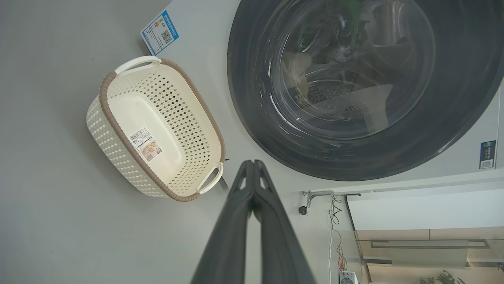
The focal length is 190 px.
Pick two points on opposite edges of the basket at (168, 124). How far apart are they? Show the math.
Real span ≈ 24.0 cm
Edges: (112, 162), (203, 101)
Span in pixels = √((203 − 112)² + (162 − 101)²) = 110 px
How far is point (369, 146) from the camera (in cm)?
41.8
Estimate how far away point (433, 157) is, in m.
0.38
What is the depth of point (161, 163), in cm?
49.7
